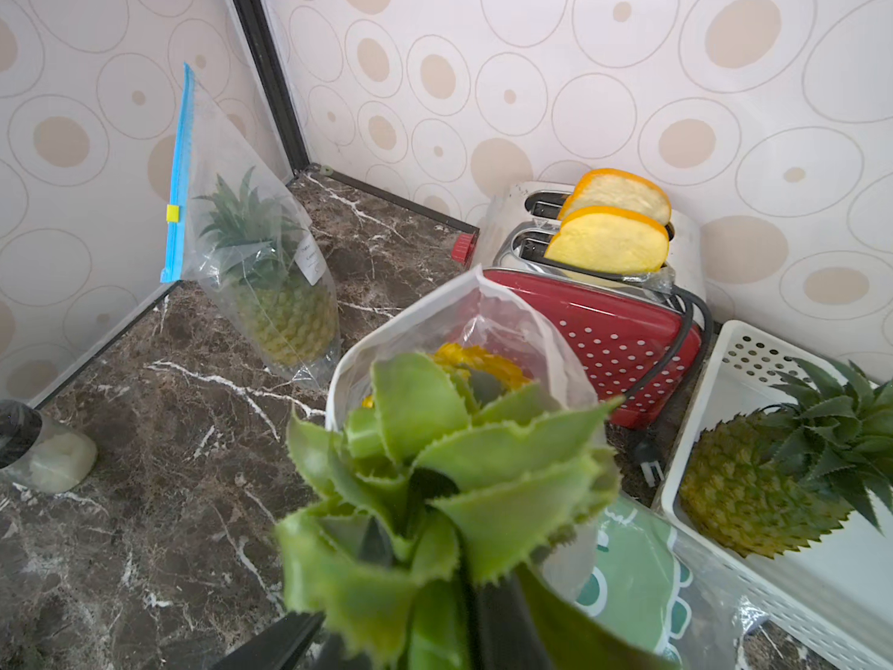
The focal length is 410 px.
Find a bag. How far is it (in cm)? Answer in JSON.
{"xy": [239, 244], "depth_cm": 37.2}
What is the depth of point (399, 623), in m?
0.06
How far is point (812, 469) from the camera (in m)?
0.29
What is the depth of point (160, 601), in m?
0.41
